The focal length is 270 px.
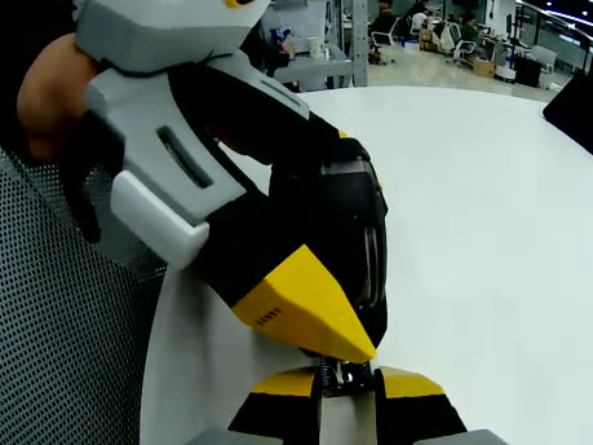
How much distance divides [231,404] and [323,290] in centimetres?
9.0

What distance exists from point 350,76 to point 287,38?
1.098ft

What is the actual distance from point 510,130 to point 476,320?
0.321 meters

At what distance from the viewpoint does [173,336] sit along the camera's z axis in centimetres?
15.0

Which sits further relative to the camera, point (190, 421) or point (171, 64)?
point (190, 421)

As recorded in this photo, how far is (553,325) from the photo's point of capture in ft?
0.340

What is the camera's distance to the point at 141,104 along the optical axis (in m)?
0.074

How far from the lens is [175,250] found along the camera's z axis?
0.225 feet

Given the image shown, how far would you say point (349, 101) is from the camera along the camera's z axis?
0.389 metres

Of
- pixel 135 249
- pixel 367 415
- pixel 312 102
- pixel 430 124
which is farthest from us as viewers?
pixel 312 102

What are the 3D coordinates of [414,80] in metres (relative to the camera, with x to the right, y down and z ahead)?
(1.345, -1.752, 2.792)

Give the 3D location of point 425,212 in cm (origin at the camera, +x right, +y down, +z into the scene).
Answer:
(9.7, -0.8, 19.2)

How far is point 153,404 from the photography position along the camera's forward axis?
118 millimetres

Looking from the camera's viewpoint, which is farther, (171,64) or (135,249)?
(135,249)

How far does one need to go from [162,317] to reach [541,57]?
5.904 meters

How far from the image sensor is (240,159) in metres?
0.295

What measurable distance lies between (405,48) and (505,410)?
5.953m

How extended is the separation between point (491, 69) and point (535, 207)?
15.291ft

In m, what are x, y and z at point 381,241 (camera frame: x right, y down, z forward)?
(0.032, 0.007, 0.099)

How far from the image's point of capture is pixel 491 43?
295.8cm

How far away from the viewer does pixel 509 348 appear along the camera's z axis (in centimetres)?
10.5

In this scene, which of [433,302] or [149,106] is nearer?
[149,106]

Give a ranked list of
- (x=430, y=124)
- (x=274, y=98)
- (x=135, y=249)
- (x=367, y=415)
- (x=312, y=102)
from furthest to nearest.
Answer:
(x=312, y=102)
(x=430, y=124)
(x=135, y=249)
(x=274, y=98)
(x=367, y=415)
